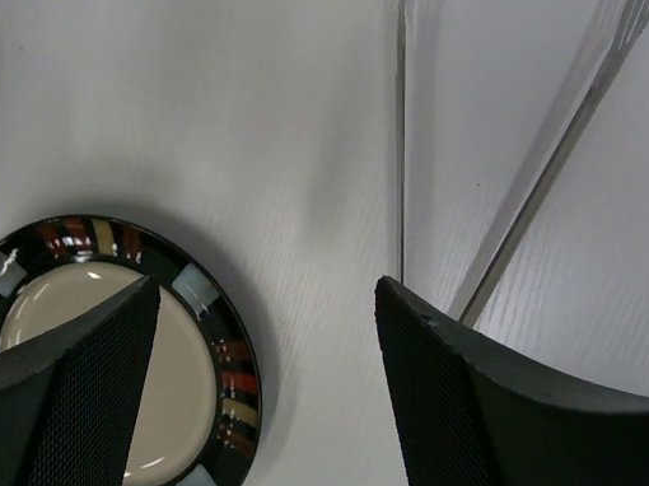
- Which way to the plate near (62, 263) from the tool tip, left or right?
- Left.
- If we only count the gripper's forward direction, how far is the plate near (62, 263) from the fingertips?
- 4 inches.
